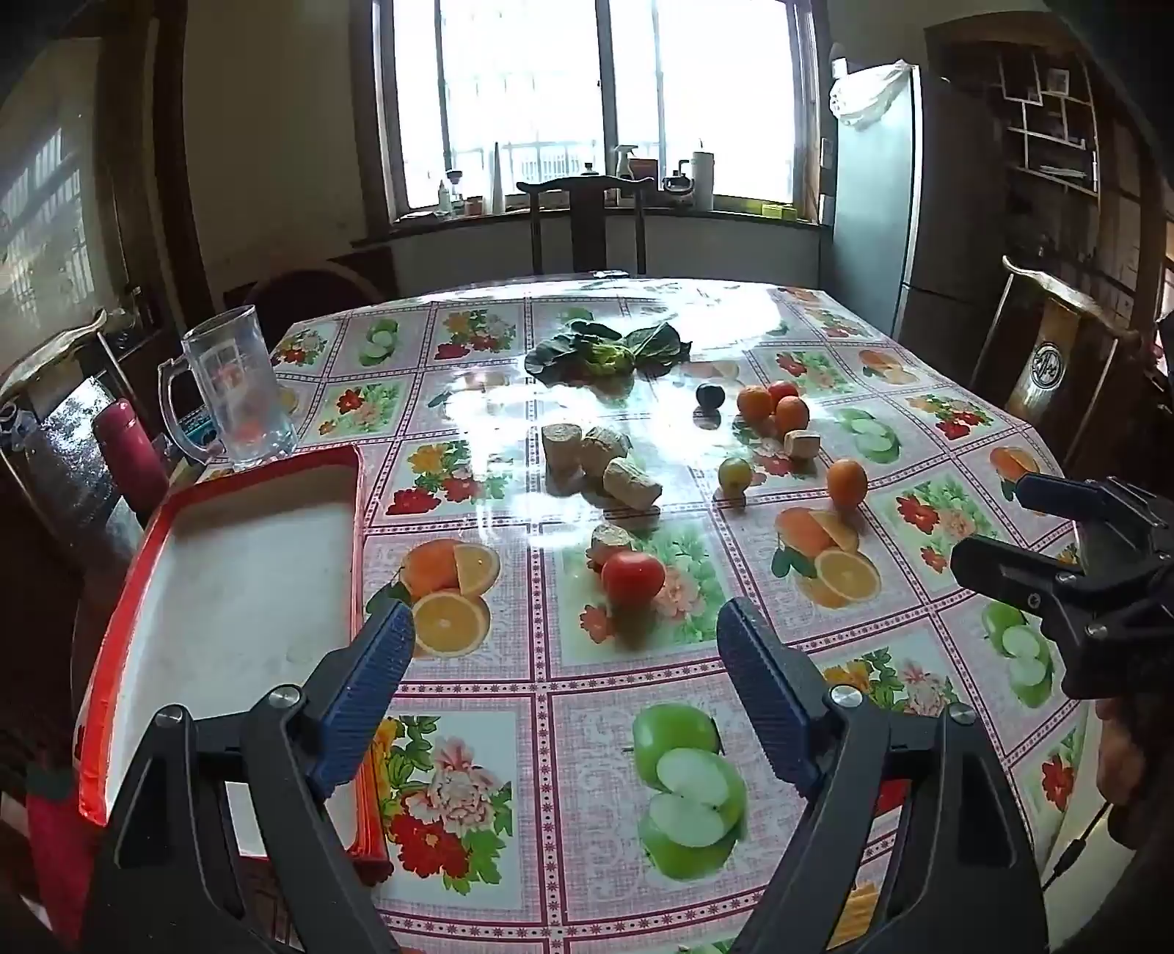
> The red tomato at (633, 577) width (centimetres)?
3.5 centimetres
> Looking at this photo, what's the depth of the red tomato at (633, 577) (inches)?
9.3 inches
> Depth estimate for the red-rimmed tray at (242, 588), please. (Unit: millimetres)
255 millimetres
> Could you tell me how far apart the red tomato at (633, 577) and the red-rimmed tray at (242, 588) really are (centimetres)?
26.6 centimetres
